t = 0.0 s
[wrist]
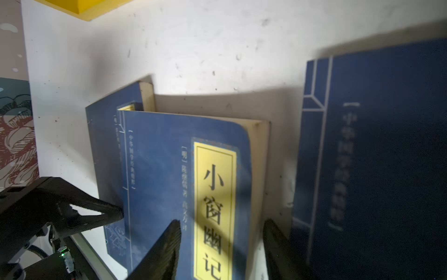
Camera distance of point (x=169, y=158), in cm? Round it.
11
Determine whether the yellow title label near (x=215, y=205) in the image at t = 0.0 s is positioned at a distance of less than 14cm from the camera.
yes
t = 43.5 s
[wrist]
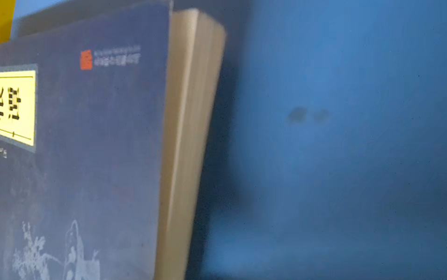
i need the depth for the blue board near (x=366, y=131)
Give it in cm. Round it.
9
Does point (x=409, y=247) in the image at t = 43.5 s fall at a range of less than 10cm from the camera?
yes
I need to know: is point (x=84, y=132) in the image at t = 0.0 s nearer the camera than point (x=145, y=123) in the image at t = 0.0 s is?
no
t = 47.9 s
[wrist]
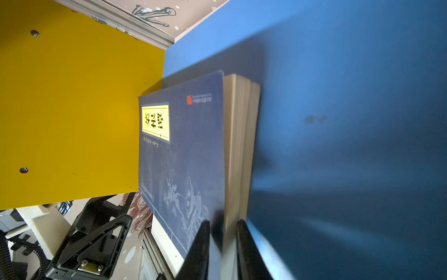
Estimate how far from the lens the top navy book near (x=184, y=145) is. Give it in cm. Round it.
12
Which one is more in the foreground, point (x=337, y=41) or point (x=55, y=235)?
point (x=337, y=41)
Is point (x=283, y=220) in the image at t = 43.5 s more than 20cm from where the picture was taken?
no
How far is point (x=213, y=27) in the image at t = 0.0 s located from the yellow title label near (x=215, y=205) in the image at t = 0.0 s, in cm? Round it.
10
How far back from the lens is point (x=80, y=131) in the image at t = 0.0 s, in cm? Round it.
24
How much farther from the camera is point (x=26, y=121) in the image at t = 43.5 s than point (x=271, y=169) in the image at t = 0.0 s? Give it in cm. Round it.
3
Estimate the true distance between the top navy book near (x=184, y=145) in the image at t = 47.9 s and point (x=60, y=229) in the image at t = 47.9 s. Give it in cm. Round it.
27
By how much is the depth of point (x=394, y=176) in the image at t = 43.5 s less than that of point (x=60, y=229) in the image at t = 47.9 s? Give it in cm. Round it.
15
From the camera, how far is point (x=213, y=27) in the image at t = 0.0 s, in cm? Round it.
10
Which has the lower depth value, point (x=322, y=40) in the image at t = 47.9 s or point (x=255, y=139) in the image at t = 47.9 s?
point (x=322, y=40) in the image at t = 47.9 s
